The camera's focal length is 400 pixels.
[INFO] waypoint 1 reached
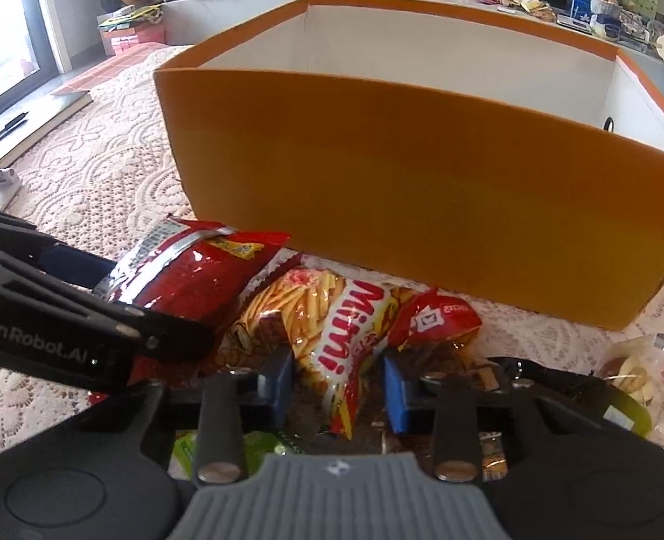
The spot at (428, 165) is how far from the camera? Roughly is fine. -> Approximately 184 mm.
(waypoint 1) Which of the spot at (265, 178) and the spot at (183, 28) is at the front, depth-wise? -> The spot at (265, 178).
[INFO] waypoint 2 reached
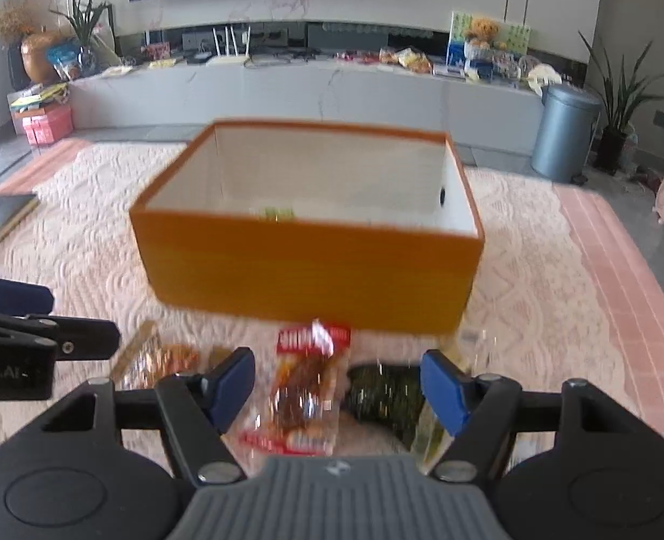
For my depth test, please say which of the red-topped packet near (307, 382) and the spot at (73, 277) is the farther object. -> The spot at (73, 277).
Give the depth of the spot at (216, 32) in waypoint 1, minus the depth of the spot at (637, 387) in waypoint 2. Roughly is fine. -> 1453 mm.
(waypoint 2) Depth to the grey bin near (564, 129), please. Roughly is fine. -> Approximately 1351 mm.
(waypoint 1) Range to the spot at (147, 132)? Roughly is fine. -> Approximately 397 mm.
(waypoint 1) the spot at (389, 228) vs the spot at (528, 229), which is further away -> The spot at (389, 228).
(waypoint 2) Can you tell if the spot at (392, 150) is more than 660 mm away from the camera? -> Nope.
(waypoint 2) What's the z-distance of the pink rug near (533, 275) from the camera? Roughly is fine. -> Approximately 422 mm.
